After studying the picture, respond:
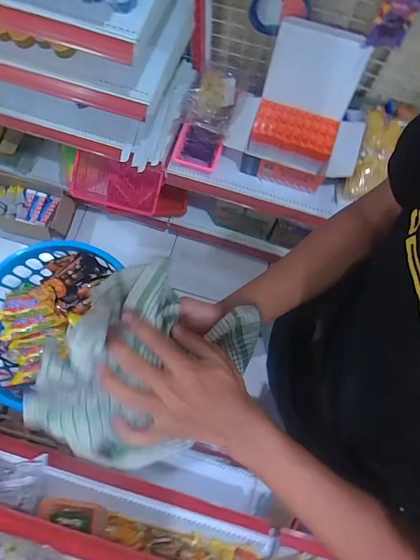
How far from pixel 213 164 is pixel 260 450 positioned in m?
0.908

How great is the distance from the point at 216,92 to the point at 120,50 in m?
0.491

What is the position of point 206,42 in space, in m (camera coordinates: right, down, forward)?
(-0.009, -0.704, 1.057)

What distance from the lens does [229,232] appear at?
139.7 centimetres

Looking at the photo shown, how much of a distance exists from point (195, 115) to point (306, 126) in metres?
0.323

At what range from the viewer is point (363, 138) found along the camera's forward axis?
1005mm

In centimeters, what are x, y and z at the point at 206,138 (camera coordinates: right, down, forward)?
(-1.1, -42.5, 107.4)

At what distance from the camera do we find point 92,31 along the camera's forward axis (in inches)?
26.29

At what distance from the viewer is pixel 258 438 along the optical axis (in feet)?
1.101

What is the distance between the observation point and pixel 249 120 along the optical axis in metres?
1.052

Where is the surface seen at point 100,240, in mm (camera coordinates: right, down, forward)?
(-434, -157, 1425)

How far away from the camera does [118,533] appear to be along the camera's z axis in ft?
2.754

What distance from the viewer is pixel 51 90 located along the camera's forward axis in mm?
864

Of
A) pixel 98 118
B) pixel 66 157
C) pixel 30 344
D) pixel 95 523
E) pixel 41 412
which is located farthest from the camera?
pixel 66 157

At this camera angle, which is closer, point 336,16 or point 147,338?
point 147,338

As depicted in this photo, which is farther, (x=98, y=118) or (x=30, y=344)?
(x=98, y=118)

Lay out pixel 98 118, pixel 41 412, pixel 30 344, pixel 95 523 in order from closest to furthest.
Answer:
1. pixel 41 412
2. pixel 95 523
3. pixel 30 344
4. pixel 98 118

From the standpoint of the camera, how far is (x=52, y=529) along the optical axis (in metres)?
0.615

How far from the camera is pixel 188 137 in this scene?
1108 millimetres

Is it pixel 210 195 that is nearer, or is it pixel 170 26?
pixel 170 26

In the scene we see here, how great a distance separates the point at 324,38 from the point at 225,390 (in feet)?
3.099

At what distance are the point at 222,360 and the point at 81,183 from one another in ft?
3.751

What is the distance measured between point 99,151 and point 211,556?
3.637 feet
